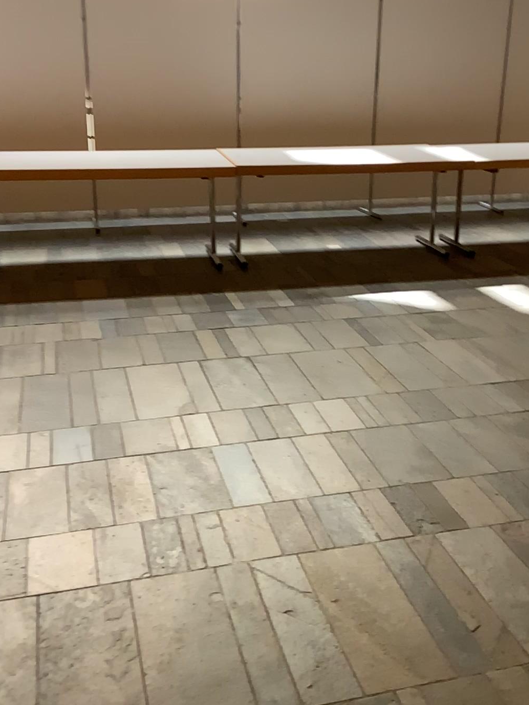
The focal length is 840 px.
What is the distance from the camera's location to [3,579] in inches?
99.0

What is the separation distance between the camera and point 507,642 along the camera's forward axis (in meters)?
2.25

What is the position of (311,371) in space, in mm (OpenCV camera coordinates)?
(221, 90, 3988)

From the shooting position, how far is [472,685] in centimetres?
211

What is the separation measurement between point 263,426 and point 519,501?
1061 mm

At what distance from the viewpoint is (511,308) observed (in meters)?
4.88

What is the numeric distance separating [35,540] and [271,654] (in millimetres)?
891

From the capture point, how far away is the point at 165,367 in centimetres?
402

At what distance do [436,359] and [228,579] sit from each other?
1.98 m

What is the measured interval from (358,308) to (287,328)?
0.55 meters

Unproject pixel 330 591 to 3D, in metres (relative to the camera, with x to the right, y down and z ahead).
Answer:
(0.19, 0.68, 2.46)

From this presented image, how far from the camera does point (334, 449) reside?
3268mm

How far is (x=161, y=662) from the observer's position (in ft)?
7.21

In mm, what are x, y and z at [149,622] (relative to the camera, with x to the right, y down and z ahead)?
(-310, 731, 2340)

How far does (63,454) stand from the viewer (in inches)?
127

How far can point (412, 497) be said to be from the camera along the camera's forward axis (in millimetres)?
2937

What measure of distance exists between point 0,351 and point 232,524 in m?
1.94
